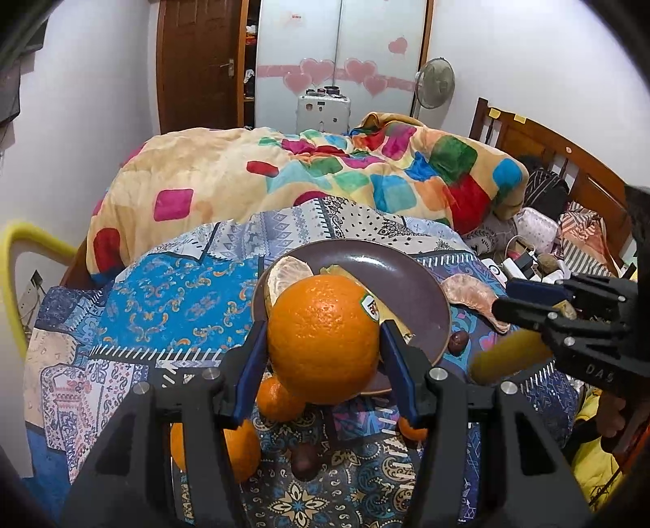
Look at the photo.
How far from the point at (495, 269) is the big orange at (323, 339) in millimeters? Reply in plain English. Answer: About 719 mm.
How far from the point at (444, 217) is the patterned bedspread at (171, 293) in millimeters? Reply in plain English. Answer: About 585 mm.
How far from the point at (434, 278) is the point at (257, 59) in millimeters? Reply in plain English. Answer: About 2012 mm.
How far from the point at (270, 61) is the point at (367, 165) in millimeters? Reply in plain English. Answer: About 1555 mm.
